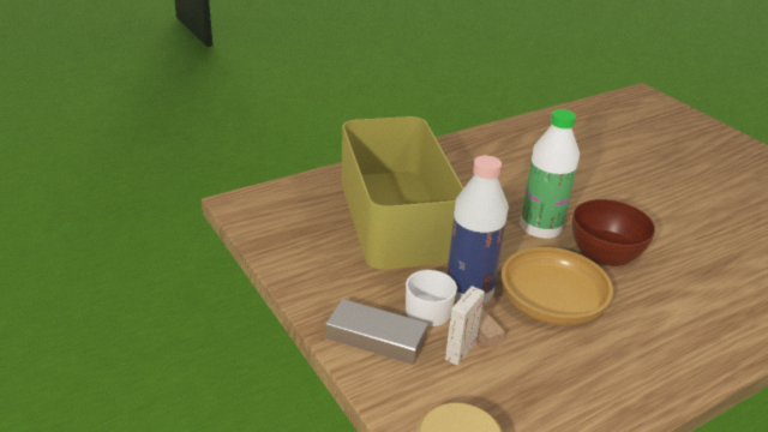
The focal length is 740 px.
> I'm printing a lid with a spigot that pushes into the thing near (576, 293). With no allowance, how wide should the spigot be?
Approx. 12.8 cm.
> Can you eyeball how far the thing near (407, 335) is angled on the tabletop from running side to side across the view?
Approx. 20°.
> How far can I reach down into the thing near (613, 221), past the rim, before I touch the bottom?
Approx. 4.2 cm.
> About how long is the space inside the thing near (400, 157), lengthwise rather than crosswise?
Approx. 22.8 cm.
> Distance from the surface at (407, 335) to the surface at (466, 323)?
Approx. 7.2 cm.
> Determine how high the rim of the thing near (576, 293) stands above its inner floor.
Approx. 2.0 cm.
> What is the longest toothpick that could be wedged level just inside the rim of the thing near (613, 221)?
Approx. 10.5 cm.
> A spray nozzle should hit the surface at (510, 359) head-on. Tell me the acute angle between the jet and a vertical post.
Approx. 0°.
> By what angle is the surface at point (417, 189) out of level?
Approx. 1°.
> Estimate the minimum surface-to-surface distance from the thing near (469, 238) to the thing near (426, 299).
Approx. 0.9 cm.
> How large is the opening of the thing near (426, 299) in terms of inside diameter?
Approx. 5.6 cm.
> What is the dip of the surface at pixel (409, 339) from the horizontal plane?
Approx. 0°.
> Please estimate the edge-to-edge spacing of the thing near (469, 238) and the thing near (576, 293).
Approx. 0.7 cm.
